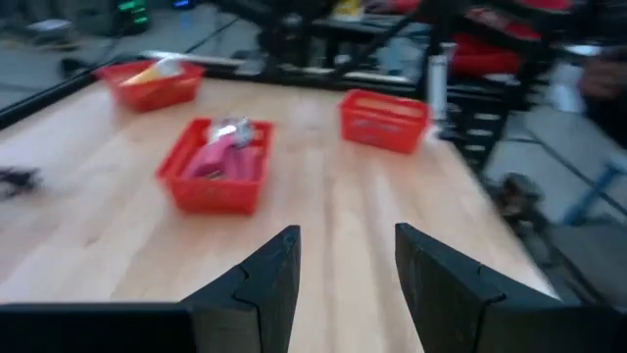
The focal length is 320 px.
forward reach from the fingertips to the red basket near (384, 119): 43 cm.
end effector lateral offset to the red basket near (384, 119): Right: 10 cm.
